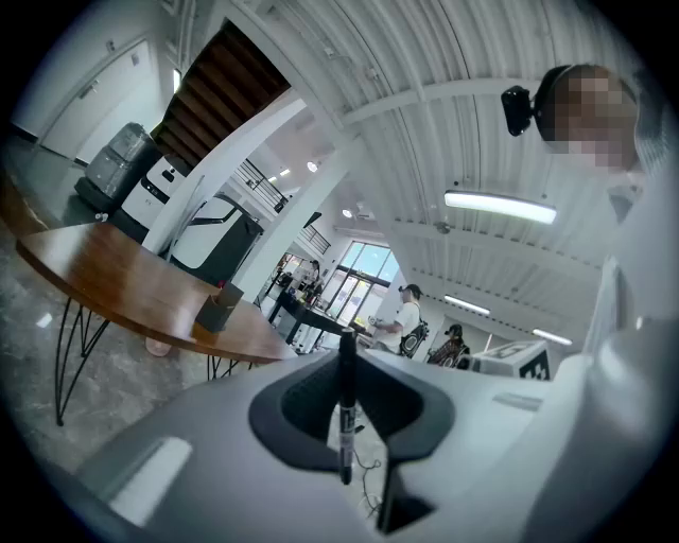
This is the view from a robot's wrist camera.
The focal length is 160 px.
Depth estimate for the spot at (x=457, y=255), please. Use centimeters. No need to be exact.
251
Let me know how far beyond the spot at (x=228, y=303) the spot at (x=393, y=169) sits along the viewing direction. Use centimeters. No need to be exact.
133
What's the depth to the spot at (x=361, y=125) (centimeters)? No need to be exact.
147
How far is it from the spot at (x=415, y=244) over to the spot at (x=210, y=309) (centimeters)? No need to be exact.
324
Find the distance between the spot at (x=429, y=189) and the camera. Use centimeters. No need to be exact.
177
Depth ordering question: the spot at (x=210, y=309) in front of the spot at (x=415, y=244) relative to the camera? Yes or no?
yes
